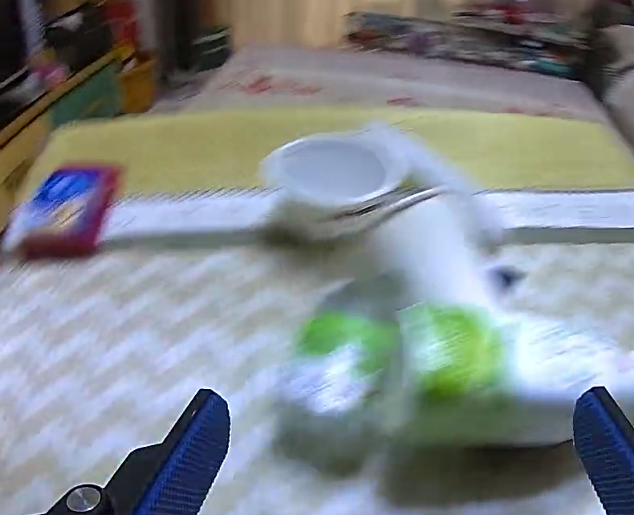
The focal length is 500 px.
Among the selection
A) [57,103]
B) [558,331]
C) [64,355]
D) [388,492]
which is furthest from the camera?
[57,103]

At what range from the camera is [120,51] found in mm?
1972

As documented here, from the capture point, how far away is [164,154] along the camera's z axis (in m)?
0.45

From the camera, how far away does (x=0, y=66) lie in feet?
4.99

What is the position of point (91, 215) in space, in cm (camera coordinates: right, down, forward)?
(-18.1, -3.4, 36.5)

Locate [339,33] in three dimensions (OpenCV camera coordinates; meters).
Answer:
(0.096, -1.288, 2.645)

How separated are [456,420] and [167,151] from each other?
0.37 meters

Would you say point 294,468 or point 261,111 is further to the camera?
point 261,111

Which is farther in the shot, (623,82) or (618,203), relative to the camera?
(623,82)

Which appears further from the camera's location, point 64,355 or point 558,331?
point 64,355

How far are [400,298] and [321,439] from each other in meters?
0.08

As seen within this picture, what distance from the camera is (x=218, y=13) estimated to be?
260.9cm

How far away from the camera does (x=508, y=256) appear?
35.4 cm

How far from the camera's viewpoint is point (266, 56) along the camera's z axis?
2.30 metres

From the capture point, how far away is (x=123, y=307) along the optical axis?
1.034ft

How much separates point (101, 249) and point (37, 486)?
19.0 cm

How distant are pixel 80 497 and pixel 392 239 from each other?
20.9cm

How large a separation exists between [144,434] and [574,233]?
356 millimetres

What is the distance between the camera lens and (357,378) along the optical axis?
22.2 centimetres

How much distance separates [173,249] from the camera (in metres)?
0.36

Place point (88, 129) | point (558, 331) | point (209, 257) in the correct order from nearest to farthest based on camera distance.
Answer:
point (558, 331) < point (209, 257) < point (88, 129)

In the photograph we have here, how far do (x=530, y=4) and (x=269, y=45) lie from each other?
1474 millimetres

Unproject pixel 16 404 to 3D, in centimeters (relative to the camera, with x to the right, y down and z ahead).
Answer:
(-18.8, 8.6, 25.3)
